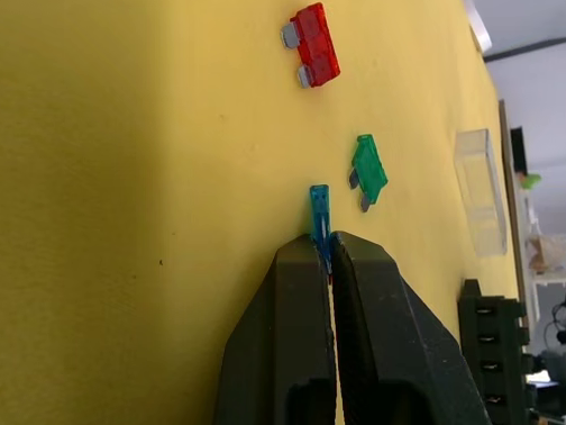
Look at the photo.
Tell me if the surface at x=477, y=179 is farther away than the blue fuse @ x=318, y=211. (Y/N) Y
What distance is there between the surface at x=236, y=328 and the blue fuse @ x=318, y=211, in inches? ~1.7 in
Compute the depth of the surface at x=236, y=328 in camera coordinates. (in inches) ~2.9 in
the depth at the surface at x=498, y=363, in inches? ~9.4 in
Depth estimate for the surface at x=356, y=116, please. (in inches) ~5.7 in
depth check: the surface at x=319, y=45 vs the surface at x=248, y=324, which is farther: the surface at x=319, y=45
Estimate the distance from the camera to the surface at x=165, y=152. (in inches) ~2.8 in
